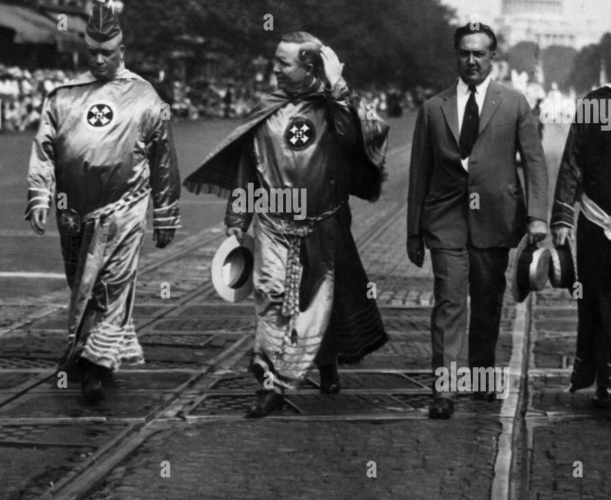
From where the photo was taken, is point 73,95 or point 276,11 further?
point 276,11

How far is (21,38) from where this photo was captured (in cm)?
5160

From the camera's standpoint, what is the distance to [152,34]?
5772 centimetres

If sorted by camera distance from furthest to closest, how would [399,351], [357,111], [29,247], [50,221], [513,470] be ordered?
[50,221] > [29,247] > [399,351] > [357,111] > [513,470]

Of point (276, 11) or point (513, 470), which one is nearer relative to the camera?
point (513, 470)

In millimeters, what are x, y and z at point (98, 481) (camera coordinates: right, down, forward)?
(-743, 829, 6381)

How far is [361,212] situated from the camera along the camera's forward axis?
72.2 feet

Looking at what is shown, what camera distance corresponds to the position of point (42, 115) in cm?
825

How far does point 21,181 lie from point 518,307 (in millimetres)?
14924

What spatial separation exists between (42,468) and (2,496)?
0.48 metres

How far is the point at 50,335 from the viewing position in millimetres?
10360

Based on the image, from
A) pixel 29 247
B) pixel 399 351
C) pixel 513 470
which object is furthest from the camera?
pixel 29 247

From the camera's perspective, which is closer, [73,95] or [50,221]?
[73,95]

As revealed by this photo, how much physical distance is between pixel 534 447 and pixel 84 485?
6.13ft

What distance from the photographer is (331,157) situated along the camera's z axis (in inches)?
314

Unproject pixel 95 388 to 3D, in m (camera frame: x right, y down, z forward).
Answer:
(-0.95, 0.62, 7.99)

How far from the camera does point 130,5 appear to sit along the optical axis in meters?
55.8

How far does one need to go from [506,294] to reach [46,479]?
6.63 m

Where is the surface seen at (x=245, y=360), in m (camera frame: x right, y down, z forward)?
(-0.32, 0.58, 9.45)

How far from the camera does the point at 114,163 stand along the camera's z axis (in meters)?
8.21

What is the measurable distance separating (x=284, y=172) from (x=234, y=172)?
0.39 metres

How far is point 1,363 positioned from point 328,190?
225cm

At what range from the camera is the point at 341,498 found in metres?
6.20
